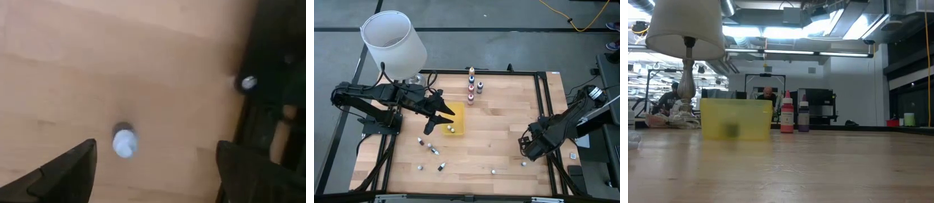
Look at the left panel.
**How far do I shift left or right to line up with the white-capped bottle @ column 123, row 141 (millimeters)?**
21 mm left

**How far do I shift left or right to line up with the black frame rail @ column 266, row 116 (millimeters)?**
99 mm right

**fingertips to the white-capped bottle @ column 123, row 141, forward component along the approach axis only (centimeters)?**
6 cm

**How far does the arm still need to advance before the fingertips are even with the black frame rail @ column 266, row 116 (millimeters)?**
84 mm

